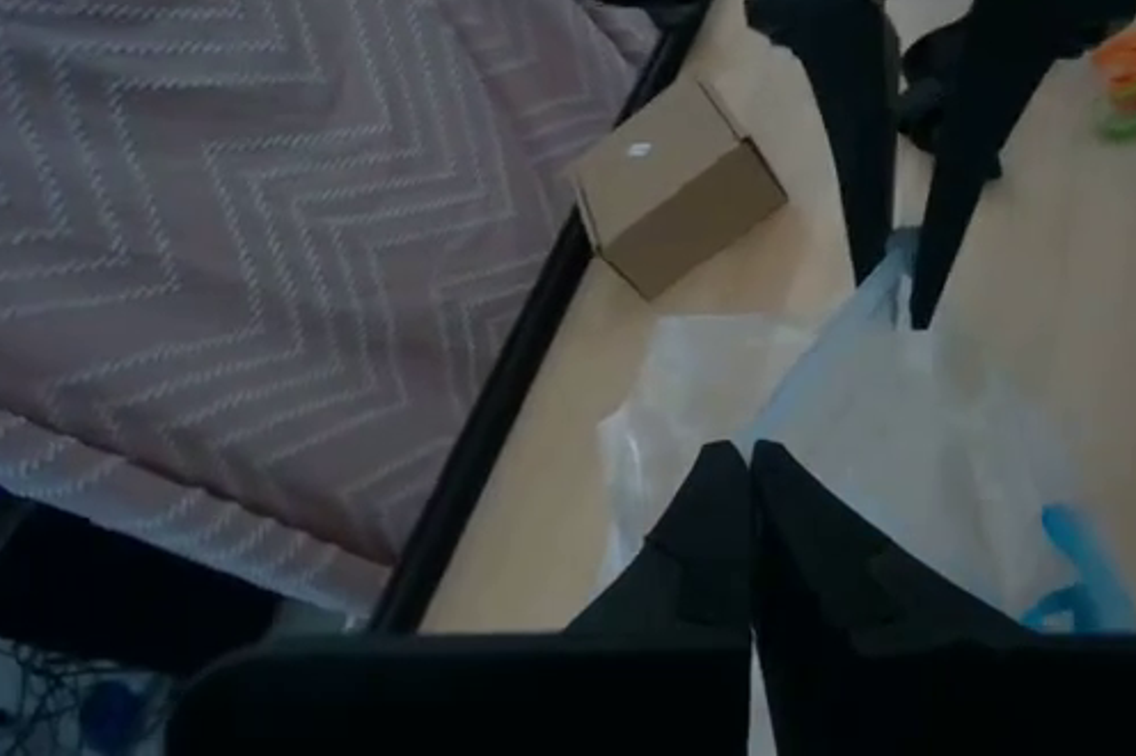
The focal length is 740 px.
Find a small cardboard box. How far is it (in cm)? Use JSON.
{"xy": [679, 186], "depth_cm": 40.2}
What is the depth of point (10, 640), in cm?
135.8
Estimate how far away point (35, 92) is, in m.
0.759
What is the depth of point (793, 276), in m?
0.390
